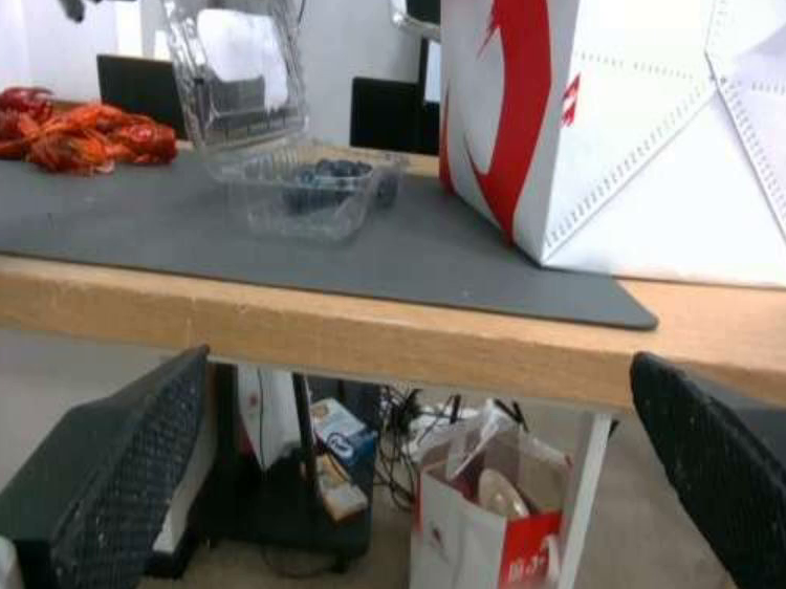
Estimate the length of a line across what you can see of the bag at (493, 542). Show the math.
True size ≈ 28.8 cm
Edges: (412, 535), (557, 548)
Size in pixels = sqrt((557 - 412)^2 + (548 - 535)^2) = 146 px
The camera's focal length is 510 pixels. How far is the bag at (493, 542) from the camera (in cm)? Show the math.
Distance = focal length * true size / size in pixels = 510 * 28.8 / 146 = 100.6 cm
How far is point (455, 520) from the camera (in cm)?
99.4
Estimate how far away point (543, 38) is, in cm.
31.4
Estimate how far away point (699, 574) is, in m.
1.323
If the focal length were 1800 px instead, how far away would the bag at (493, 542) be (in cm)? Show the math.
Distance = focal length * true size / size in pixels = 1800 * 28.8 / 146 = 355.1 cm
